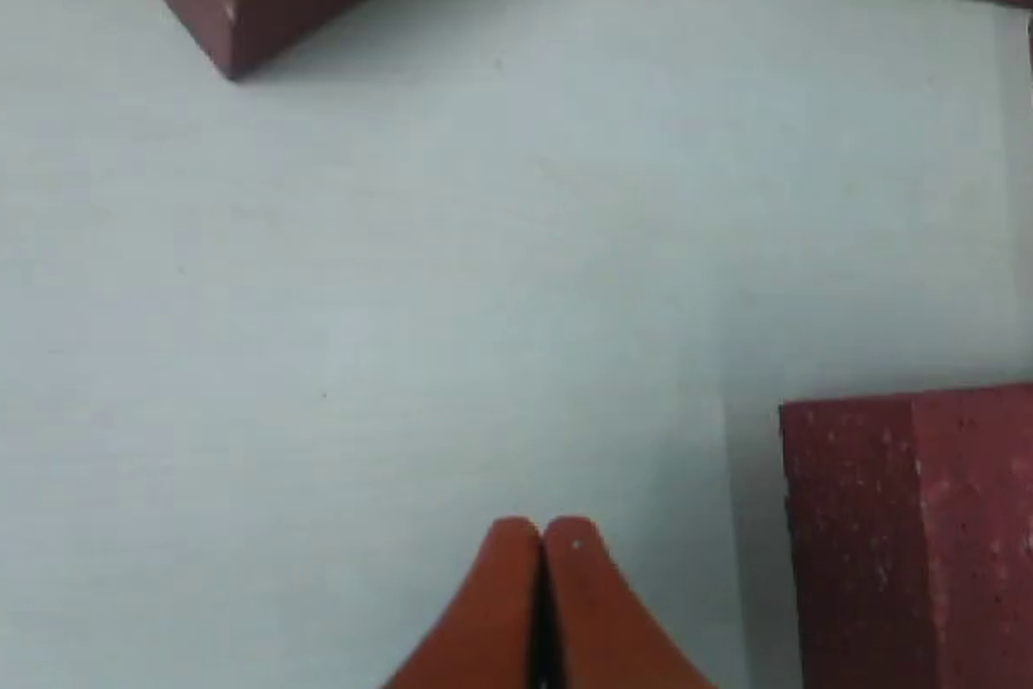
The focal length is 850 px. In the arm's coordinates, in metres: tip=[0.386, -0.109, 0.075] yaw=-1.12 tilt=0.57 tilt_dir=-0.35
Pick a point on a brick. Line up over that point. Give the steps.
Brick: at (941, 502)
Spot straight below the gripper: (387, 505)
Offset right in the picture ≈ 0.113 m
Offset up in the picture ≈ 0.001 m
Picture right, in the arm's axes = (cos(yaw), sin(yaw)) = (cos(-1.12), sin(-1.12)) = (0.436, -0.900)
Picture up, in the arm's axes = (-sin(yaw), cos(yaw)) = (0.900, 0.436)
Move = offset right × picture right + offset up × picture up = 0.113 × (0.436, -0.900) + 0.001 × (0.900, 0.436) = (0.050, -0.101) m
Target = tip + move = (0.386, -0.109) + (0.050, -0.101) = (0.436, -0.210) m
Distance to move = √(0.050² + (-0.101)²) = 0.113 m
Lined up already (within 0.02 m)? 0.113 ≥ 0.02, so no
